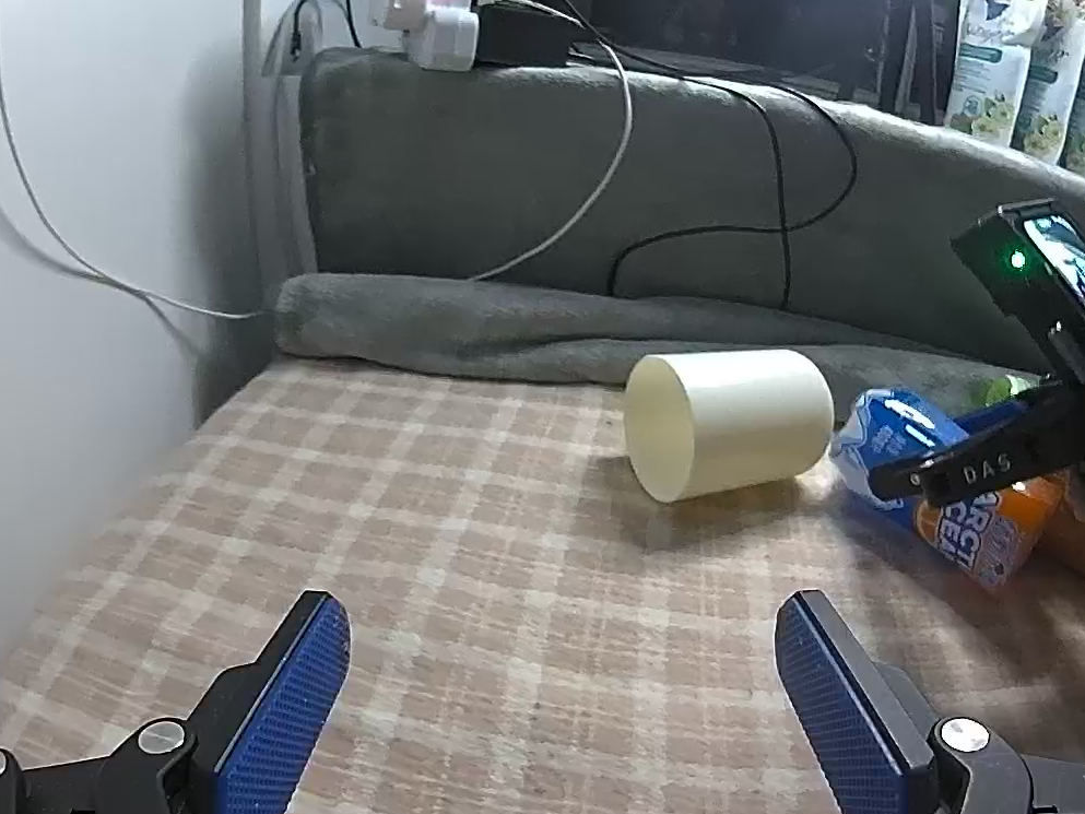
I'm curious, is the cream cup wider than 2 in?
Yes
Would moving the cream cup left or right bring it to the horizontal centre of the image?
Left
